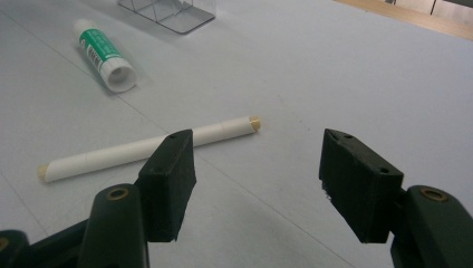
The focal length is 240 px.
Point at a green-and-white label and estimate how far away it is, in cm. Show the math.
Pixel: (97, 46)
Edge pixels: (87, 54), (107, 40)
Size in pixels = √((107 − 87)² + (54 − 40)²) = 24 px
True size ≈ 2.1 cm
Depth = focal length × true size / size in pixels = 240 × 2.1 / 24 = 21.0 cm
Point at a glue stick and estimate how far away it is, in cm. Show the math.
Pixel: (114, 68)
Edge pixels: (91, 62), (114, 47)
Size in pixels = √((114 − 91)² + (62 − 47)²) = 27 px
True size ≈ 2.3 cm
Depth = focal length × true size / size in pixels = 240 × 2.3 / 27 = 20.4 cm
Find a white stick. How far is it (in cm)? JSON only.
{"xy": [107, 158], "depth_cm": 15.6}
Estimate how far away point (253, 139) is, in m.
0.181
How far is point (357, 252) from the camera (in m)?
0.134
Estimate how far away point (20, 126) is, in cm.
18.4
